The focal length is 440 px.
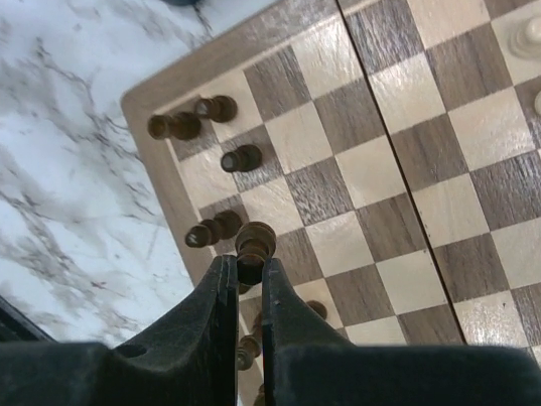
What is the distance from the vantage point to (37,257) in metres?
0.356

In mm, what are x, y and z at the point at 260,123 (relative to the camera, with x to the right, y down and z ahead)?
(-6, -44, 241)

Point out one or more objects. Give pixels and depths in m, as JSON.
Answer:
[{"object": "board", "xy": [402, 209], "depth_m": 0.223}]

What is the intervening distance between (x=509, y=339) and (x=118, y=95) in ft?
0.911

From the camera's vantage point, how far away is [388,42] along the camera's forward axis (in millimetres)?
211

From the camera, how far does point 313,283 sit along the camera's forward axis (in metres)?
0.247

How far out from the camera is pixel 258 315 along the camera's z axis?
0.863 feet

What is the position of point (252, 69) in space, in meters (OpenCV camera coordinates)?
(-0.010, -0.072, 0.237)

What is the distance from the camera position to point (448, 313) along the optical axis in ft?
0.735

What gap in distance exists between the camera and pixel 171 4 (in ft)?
0.885

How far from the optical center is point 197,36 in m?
0.272

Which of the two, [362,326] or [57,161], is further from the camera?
[57,161]

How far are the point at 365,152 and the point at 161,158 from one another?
12.3cm

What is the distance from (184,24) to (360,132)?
134 millimetres

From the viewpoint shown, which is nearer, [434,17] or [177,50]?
[434,17]

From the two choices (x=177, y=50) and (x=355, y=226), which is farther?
(x=177, y=50)

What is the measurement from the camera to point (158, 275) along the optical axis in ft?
1.037
